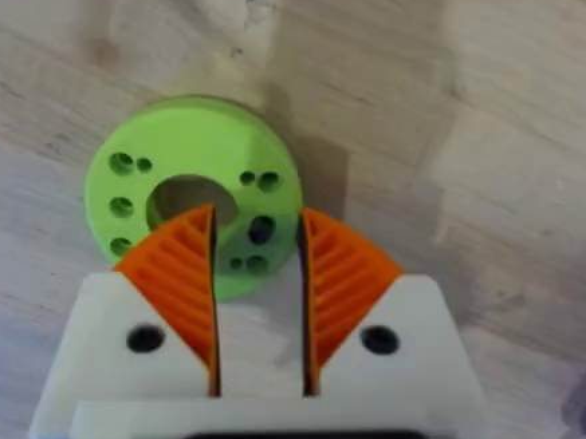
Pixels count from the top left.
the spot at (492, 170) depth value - 21.2 cm
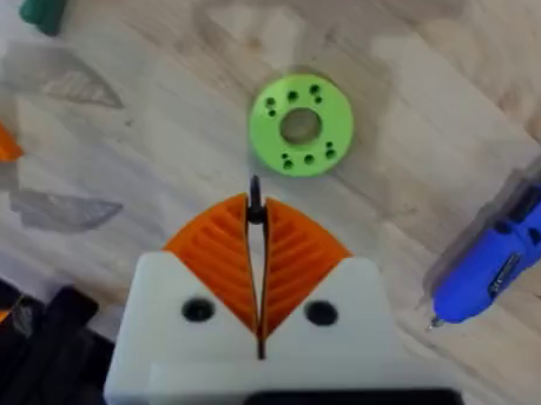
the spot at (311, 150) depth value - 37.9 cm
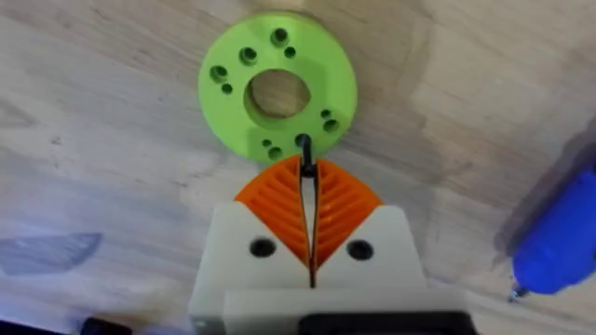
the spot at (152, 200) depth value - 25.5 cm
